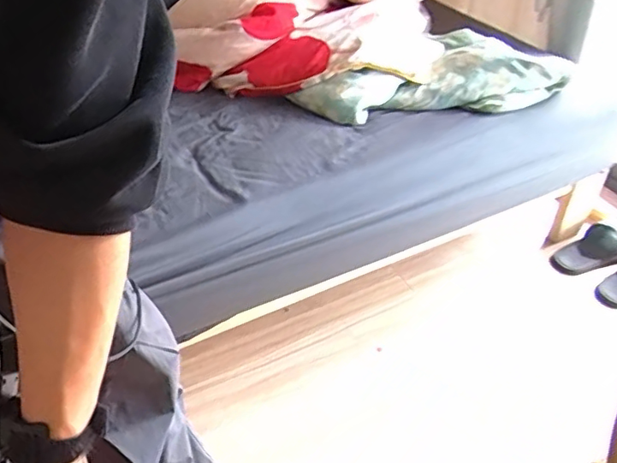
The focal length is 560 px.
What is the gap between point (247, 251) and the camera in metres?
0.990

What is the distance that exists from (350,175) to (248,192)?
20.0 cm

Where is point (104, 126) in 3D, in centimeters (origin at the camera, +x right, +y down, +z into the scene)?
(-11.2, -5.8, 30.0)

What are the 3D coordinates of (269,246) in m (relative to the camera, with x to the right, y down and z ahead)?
(-0.072, 0.028, 1.003)

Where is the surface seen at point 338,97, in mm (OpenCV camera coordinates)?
(63, -288, 1207)

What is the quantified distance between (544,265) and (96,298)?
1331 mm

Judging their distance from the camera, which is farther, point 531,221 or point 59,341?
point 531,221

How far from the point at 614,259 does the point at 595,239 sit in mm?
65

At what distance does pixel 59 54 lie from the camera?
0.834ft

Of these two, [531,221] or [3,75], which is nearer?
[3,75]

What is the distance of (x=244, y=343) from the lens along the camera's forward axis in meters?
1.341

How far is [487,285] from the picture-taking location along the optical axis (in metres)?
1.501

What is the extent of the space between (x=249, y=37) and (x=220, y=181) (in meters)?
0.384

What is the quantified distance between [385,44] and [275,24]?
0.810ft

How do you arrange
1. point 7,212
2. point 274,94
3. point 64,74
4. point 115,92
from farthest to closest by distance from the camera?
1. point 274,94
2. point 7,212
3. point 115,92
4. point 64,74

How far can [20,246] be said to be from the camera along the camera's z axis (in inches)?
13.90

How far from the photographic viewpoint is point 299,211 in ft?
3.346

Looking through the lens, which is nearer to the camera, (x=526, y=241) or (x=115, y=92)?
(x=115, y=92)

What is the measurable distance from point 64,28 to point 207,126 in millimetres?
996

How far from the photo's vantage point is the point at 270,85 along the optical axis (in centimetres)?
126.9

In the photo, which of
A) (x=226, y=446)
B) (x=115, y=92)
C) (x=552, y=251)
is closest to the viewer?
(x=115, y=92)

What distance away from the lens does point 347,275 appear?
1136 mm

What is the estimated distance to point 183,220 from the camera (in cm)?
98.5
